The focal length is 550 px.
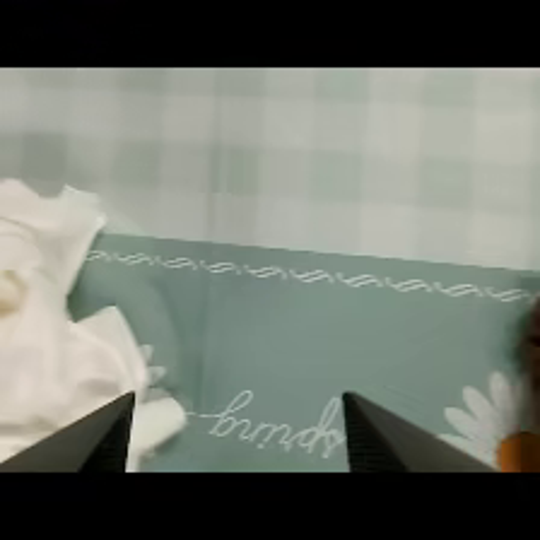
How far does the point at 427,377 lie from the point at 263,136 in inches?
9.09

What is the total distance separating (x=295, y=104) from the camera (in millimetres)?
453

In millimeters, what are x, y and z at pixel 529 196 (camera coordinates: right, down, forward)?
(223, -79, 421)

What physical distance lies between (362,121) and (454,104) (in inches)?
2.80

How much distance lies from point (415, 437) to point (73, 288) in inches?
14.31

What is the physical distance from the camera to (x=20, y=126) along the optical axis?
0.483 meters

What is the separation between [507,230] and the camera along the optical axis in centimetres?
42.0

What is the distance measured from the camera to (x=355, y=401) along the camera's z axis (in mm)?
185

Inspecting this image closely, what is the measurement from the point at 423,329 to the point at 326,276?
8.3cm

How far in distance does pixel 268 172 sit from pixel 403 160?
0.352ft

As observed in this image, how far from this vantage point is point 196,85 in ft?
1.528

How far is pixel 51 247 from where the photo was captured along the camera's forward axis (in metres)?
0.463

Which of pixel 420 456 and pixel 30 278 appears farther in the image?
pixel 30 278

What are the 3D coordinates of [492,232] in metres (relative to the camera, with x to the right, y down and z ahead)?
(0.197, -0.051, 0.421)

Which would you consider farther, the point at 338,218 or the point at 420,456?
the point at 338,218

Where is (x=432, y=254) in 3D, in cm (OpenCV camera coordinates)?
(15.3, -3.5, 42.6)

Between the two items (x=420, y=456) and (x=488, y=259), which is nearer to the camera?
(x=420, y=456)

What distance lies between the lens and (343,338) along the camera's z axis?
0.425m

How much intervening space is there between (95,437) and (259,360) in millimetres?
285

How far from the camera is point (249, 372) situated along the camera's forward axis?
43.2 centimetres

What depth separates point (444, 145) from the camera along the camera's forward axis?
435 mm
